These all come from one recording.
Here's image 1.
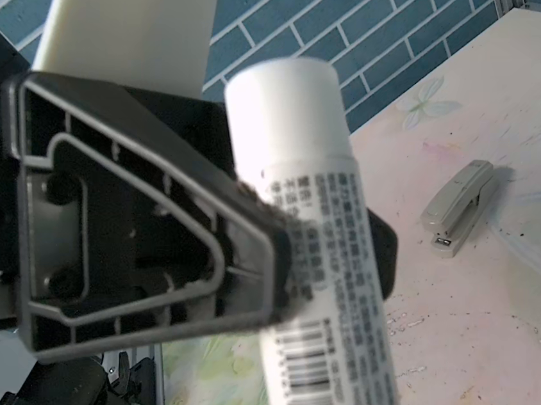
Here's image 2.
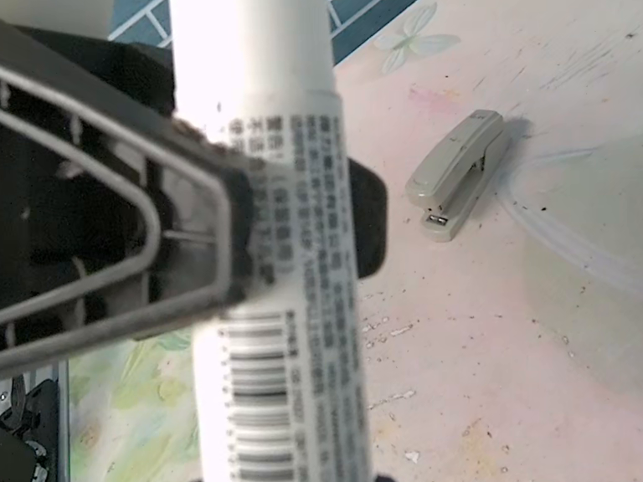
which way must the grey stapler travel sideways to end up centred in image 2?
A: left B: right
A
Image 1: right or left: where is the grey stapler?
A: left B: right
B
